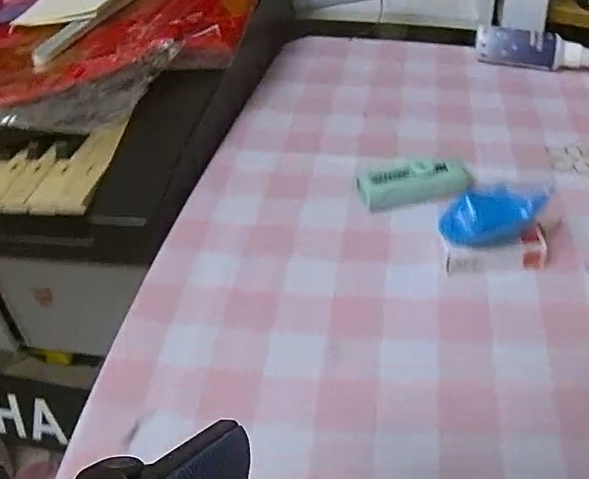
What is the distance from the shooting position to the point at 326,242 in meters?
0.350

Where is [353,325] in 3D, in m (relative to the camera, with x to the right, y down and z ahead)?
(0.028, 0.042, 0.301)

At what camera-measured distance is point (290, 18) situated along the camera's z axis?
599 mm

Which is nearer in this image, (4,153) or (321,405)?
(321,405)

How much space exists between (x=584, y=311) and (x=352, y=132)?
212 millimetres

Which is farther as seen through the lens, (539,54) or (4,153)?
(539,54)

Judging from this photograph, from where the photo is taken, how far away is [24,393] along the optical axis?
0.765 meters

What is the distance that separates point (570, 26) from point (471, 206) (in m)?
0.350

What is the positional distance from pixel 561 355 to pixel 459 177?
136 millimetres

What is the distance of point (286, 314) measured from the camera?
31.0cm

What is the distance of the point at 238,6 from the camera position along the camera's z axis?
484 millimetres

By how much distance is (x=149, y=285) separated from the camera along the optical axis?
0.334 m

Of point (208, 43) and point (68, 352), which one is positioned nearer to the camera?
point (208, 43)

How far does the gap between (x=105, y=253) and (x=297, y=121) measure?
16.9 centimetres

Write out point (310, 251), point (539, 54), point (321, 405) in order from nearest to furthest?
point (321, 405)
point (310, 251)
point (539, 54)

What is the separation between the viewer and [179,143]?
40.4 cm

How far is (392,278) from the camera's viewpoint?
1.062 feet

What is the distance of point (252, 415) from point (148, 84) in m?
0.238

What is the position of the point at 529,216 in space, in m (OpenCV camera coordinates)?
(0.116, -0.012, 0.296)

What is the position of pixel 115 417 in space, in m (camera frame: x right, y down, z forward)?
(-0.084, 0.078, 0.270)

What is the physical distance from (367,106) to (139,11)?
0.668 feet

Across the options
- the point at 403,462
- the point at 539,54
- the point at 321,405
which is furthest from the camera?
the point at 539,54

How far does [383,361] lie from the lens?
0.927ft
